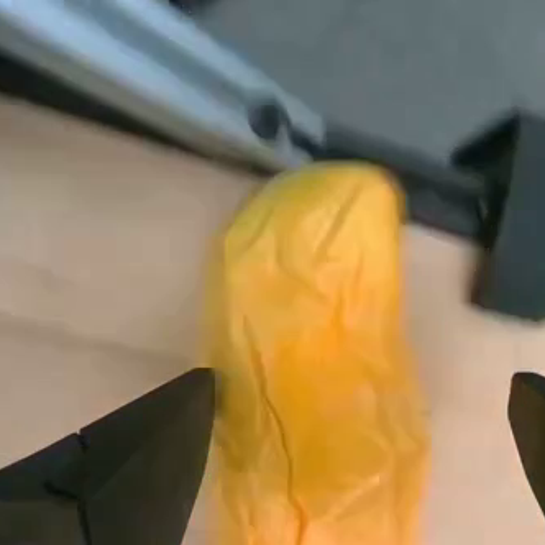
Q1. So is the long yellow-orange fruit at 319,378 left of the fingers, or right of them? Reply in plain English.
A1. I'd say left.

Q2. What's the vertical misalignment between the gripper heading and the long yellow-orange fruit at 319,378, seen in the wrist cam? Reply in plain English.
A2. 3 millimeters up in the tool frame.

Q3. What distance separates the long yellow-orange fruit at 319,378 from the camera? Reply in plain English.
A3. That's 108 millimeters.

